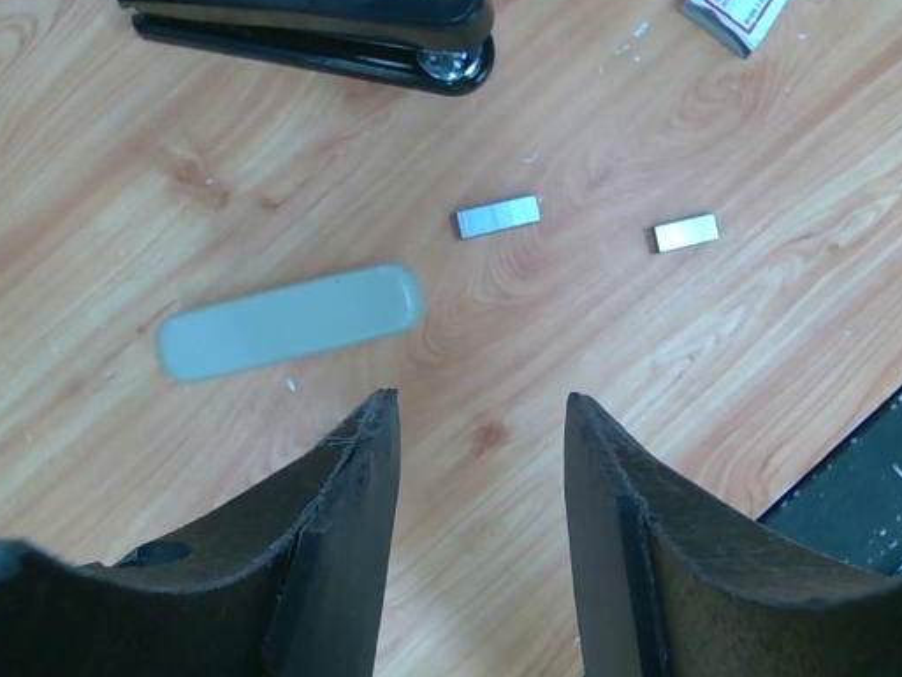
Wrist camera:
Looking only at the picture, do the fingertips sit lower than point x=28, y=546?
No.

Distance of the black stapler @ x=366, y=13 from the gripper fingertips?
The gap between the jaw tips and the black stapler @ x=366, y=13 is about 0.184 m.

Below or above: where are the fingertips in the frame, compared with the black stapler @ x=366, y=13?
In the frame, the fingertips are below the black stapler @ x=366, y=13.

